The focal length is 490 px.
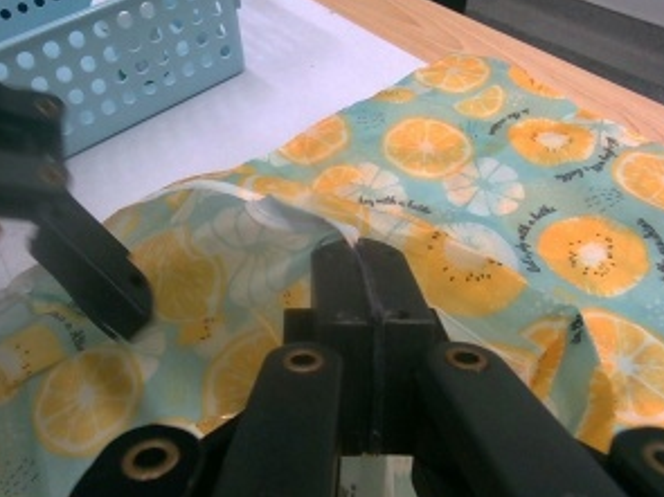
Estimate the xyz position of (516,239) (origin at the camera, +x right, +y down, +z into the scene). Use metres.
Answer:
(0.093, -0.004, 0.250)

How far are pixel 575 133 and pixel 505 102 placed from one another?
0.157 ft

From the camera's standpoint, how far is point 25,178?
4.96 inches

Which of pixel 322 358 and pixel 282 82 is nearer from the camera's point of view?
pixel 322 358

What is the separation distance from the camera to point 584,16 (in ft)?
4.791

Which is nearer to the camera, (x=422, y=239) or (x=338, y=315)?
(x=338, y=315)

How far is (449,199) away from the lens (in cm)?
26.9

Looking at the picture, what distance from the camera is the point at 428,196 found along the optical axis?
0.890ft

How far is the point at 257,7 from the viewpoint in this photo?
41.3cm

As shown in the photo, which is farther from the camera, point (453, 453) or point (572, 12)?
point (572, 12)

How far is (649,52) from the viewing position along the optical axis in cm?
136.8

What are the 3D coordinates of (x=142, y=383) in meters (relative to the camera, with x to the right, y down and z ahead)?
(-0.082, 0.059, 0.208)

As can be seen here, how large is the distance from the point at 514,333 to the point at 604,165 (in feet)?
0.464

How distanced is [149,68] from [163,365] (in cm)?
19.3

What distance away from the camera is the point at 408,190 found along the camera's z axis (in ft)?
0.901

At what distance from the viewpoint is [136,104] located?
312mm

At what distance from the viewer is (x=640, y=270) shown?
0.235 metres

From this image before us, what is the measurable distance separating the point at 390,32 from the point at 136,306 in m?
0.357

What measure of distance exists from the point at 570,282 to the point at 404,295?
17.4cm

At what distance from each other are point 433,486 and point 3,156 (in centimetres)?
12.9

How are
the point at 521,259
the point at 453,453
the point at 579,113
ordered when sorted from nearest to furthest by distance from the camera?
the point at 453,453 → the point at 521,259 → the point at 579,113

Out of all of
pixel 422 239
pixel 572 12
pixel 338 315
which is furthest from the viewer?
pixel 572 12

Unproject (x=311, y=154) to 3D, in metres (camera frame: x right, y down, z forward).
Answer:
(-0.012, -0.057, 0.293)
